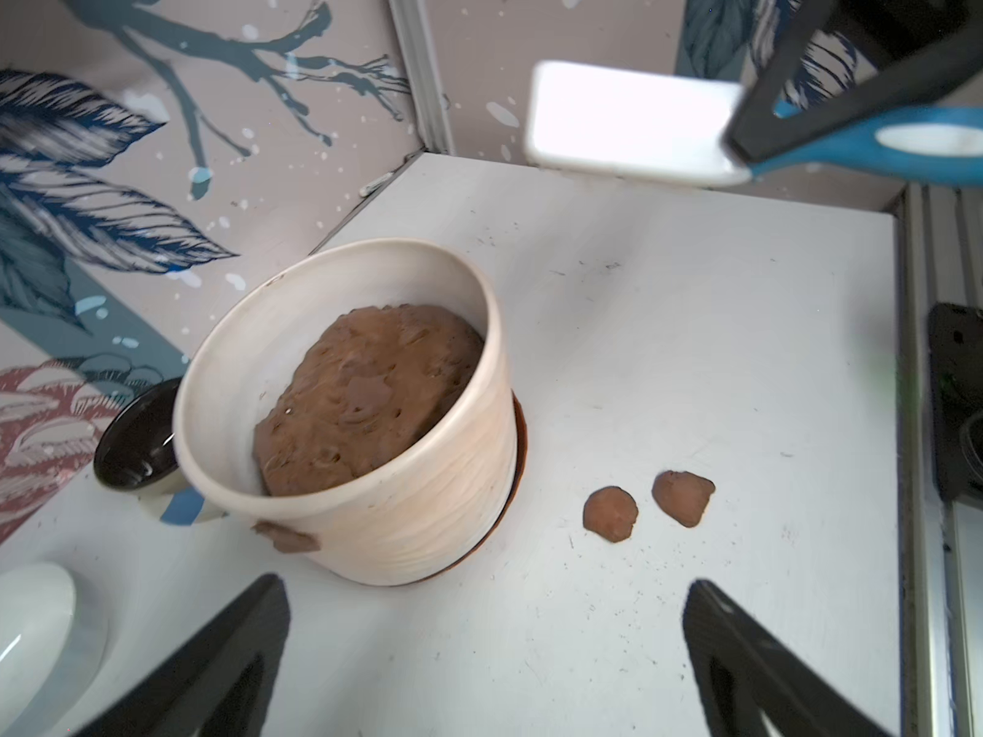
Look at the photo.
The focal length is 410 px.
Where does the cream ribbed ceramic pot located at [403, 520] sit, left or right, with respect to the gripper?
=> left
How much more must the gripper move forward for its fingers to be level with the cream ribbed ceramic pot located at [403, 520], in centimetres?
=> 10.3 centimetres
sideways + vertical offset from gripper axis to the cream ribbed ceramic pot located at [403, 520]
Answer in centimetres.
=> left by 4.6 centimetres / down by 8.8 centimetres
